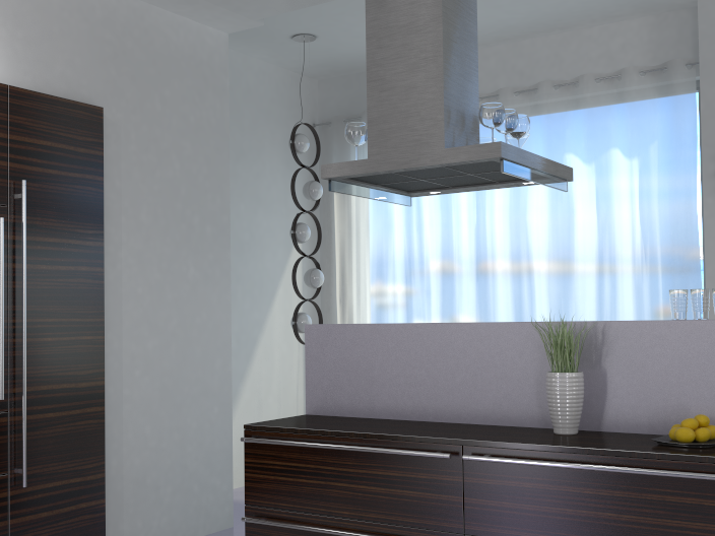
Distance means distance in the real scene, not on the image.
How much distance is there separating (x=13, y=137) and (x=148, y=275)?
3.78 feet

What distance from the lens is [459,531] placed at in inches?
136

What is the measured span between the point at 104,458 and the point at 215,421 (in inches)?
37.9

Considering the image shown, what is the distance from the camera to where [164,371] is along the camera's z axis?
5297 mm

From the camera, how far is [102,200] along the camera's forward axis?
193 inches

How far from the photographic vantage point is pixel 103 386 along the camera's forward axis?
4.83m

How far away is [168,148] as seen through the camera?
5.41 metres

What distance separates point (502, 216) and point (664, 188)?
49.0 inches

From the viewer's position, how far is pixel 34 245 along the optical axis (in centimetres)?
451

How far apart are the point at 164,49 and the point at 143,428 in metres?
2.25

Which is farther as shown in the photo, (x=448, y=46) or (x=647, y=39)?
(x=647, y=39)

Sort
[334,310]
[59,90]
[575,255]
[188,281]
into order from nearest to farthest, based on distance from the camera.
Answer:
[59,90]
[188,281]
[575,255]
[334,310]

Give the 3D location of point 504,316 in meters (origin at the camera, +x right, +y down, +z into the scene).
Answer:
(1.15, 0.38, 7.06)

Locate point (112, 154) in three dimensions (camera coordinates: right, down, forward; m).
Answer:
(-1.37, -0.63, 5.05)

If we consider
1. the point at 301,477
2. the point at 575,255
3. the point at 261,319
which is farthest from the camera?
the point at 261,319

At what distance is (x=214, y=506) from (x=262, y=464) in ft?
5.90

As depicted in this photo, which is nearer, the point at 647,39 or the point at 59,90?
the point at 59,90

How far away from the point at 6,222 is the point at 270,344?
3.39 m

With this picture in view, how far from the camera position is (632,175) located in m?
6.54

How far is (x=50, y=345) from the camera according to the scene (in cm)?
456

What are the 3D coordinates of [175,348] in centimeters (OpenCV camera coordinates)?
(-109, 48, 538)

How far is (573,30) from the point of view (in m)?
6.93

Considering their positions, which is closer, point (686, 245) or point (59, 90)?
point (59, 90)
